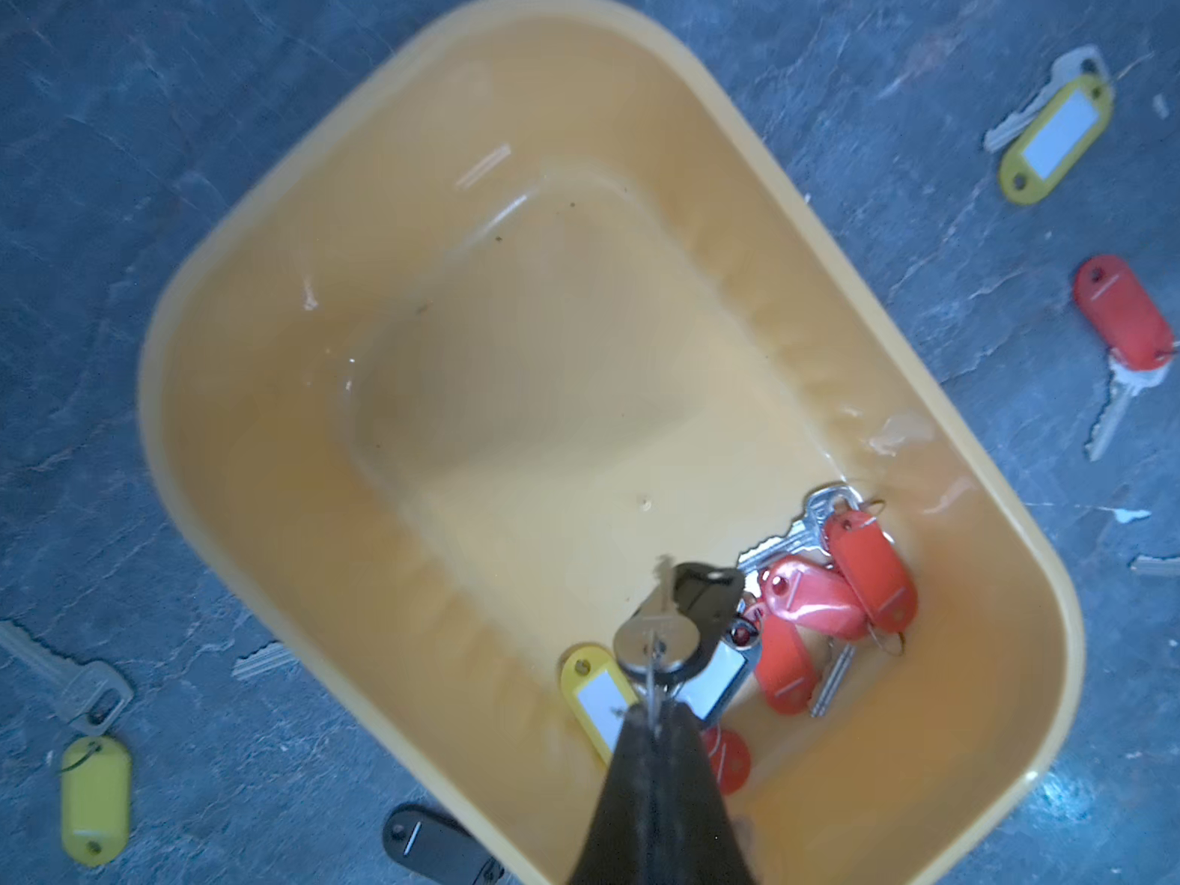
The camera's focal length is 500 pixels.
Scanning the image column by column from left to right, which do you reach first, the red-tagged key @ (807,593) or the yellow-tagged key @ (1072,122)?

the red-tagged key

Suppose you stand behind the camera facing the same way. Which shoulder, right or left, is the yellow-tagged key @ (1072,122) closer to?

right

